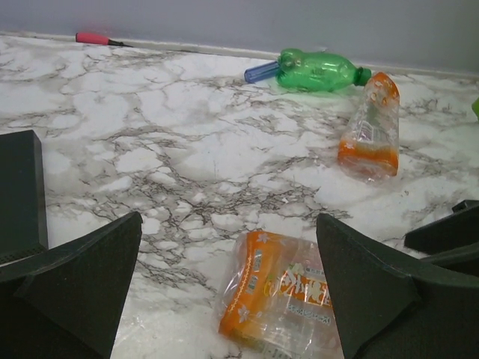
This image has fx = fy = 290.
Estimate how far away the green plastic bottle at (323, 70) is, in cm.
46.6
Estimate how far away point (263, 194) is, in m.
0.389
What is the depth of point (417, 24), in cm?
53.8
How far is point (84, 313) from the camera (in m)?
0.096
